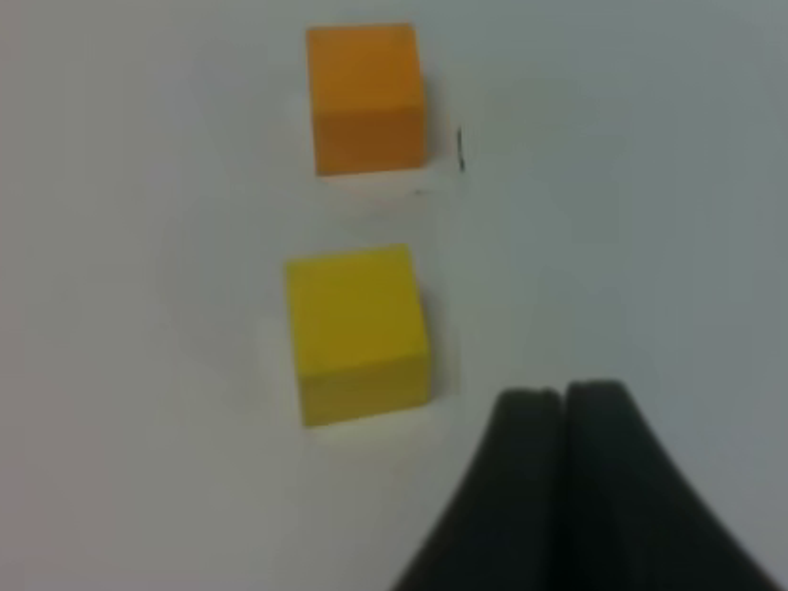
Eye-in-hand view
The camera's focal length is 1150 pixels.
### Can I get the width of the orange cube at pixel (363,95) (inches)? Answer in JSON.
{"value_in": 1.6}

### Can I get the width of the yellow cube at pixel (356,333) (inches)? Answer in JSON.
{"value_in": 1.6}

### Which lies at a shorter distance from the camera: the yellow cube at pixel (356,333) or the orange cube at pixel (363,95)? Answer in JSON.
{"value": "yellow cube"}

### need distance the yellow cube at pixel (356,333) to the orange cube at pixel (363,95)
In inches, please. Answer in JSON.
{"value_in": 3.7}

